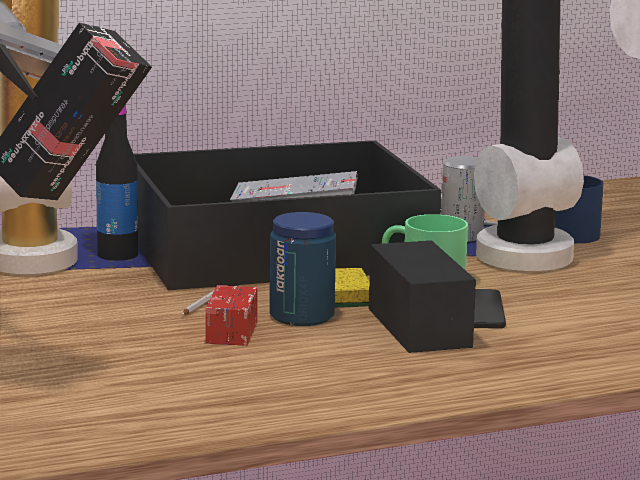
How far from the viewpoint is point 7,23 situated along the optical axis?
2324 millimetres

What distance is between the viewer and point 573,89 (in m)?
3.56

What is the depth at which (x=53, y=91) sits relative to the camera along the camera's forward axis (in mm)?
2222

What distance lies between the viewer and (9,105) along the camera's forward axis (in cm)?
259.0

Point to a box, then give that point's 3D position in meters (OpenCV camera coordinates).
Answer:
(422, 296), at (0.130, 0.072, 2.379)

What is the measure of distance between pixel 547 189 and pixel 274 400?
0.66 m

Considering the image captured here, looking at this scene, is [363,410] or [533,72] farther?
[533,72]

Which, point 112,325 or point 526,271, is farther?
point 526,271

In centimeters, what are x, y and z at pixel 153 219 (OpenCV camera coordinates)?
(-23.7, -2.9, 268.1)

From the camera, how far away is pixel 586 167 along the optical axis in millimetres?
3617

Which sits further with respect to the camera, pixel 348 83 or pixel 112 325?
pixel 348 83

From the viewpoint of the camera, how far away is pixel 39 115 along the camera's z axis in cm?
223.0

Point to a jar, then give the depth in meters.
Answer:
(302, 269), 2.458 meters

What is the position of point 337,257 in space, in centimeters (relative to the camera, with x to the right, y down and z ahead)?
(2.5, 2.5, 267.5)

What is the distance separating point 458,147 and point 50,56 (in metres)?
1.30

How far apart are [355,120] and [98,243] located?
31.01 inches

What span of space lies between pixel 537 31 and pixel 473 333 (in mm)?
492

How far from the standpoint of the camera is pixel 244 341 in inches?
94.89

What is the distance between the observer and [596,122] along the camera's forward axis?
3597 millimetres
